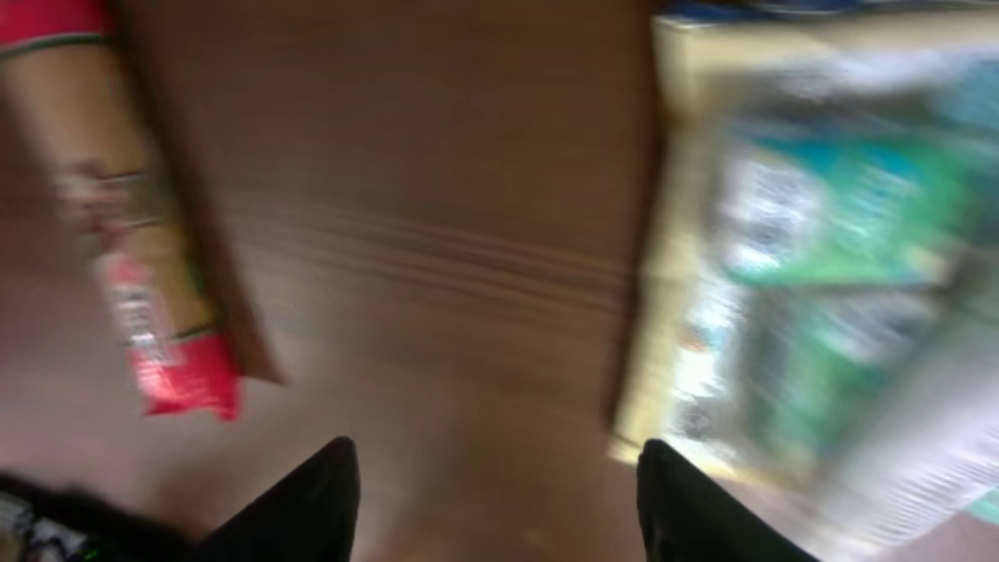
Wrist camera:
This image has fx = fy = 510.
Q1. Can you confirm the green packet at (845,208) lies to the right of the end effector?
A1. yes

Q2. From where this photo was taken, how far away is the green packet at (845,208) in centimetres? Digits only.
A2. 17

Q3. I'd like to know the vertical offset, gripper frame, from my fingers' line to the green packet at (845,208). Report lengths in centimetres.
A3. up 2

